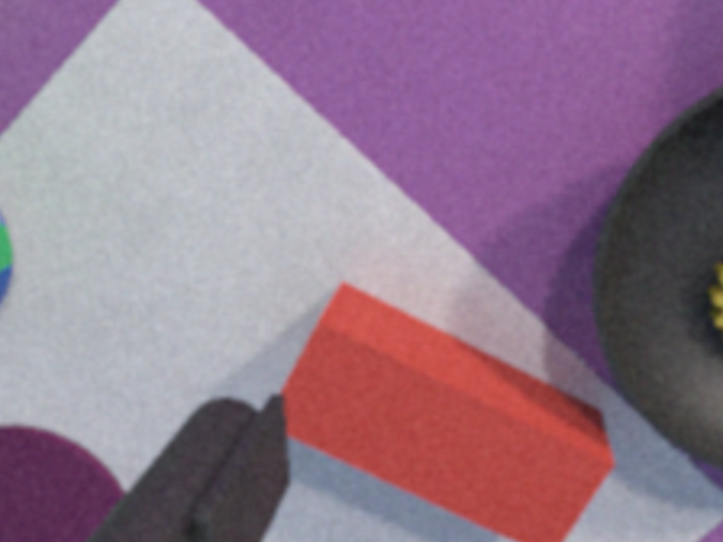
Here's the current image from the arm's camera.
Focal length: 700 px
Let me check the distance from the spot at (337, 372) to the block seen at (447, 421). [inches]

Approximately 1.6in.

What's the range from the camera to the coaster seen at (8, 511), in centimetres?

About 33.1cm from the camera.

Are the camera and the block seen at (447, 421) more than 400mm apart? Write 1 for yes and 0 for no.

0

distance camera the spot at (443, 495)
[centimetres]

25.7cm, roughly.

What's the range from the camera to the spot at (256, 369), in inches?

11.5in or so.

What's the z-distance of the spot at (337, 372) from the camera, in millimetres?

About 247mm.

